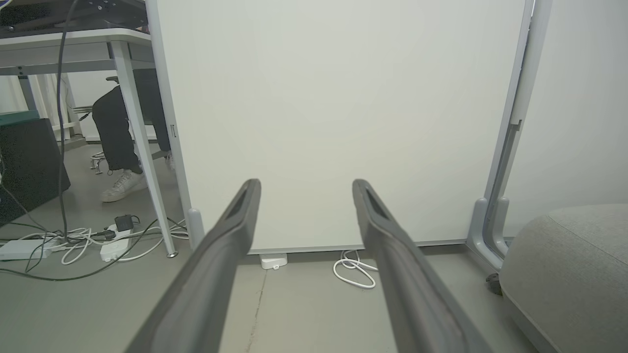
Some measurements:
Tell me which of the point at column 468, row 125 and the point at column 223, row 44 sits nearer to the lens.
The point at column 223, row 44.
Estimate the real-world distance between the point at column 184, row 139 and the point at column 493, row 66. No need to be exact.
894 millimetres.
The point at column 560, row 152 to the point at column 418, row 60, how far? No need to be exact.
579 millimetres.
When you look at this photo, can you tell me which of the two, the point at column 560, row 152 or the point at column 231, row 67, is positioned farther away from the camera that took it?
The point at column 560, row 152.
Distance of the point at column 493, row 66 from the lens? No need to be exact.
649 millimetres.
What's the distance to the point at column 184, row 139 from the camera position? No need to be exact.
682 millimetres.
